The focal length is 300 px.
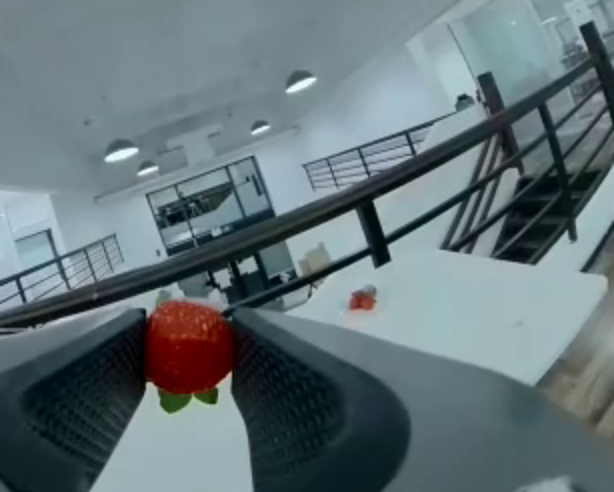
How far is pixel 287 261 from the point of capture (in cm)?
937.7

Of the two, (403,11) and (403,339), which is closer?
(403,339)

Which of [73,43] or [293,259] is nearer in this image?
[73,43]

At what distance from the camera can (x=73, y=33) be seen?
2.113 meters

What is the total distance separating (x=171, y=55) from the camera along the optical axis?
3.652 metres

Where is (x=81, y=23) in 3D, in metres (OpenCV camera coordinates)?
(-2.356, -2.405, 2.048)

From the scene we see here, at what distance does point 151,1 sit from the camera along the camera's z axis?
237.9cm

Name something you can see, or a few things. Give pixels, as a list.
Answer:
- strawberry (191, 345)

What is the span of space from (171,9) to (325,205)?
3580 mm

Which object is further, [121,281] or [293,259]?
[293,259]

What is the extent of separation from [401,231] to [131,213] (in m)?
7.501

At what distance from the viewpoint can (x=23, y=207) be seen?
12.910ft

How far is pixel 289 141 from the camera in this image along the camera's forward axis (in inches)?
328.56

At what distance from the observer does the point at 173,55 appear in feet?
12.077

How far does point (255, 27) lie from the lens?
4038 mm

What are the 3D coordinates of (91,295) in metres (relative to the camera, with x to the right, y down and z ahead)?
(-0.662, 0.195, 0.816)

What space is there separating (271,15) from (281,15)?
21.5cm

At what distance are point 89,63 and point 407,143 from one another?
5510mm
